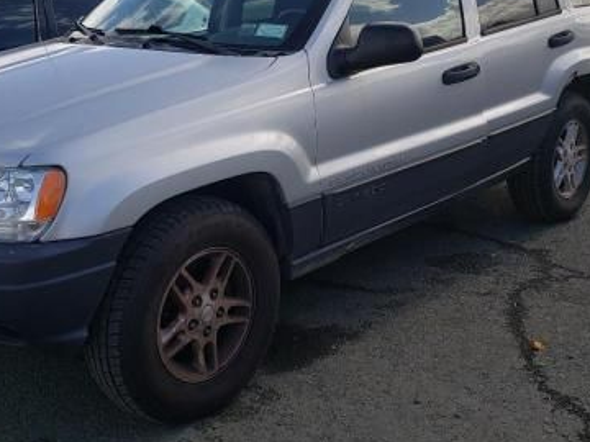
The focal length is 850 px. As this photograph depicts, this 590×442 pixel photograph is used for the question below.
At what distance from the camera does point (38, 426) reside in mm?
3213

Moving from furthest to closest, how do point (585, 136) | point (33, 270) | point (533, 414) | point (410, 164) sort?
point (585, 136) → point (410, 164) → point (533, 414) → point (33, 270)

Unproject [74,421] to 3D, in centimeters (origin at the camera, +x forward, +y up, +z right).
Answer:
(324, -76, -84)

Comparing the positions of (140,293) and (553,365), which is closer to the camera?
(140,293)

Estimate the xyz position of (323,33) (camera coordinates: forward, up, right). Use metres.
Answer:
(3.47, 0.77, 0.12)

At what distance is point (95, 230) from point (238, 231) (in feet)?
1.98

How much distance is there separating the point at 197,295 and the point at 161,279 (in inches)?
9.9

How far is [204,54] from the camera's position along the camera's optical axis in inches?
135

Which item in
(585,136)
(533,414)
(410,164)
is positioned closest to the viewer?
(533,414)

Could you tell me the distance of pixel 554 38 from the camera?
4.79m

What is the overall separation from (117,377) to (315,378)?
95cm

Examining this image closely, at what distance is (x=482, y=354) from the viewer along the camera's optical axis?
374 cm

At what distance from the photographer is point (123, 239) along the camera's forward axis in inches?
109

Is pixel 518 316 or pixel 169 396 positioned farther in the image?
pixel 518 316

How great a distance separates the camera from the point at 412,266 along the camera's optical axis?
4731 millimetres

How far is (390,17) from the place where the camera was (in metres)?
3.79

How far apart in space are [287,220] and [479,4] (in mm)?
1717

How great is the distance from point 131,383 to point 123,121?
0.90 metres

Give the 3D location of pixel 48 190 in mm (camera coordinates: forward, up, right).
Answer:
(2643, 95, -780)

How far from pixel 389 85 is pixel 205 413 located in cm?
159

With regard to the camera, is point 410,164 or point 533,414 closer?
point 533,414

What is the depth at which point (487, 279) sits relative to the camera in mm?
4555

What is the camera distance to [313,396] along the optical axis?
3406mm
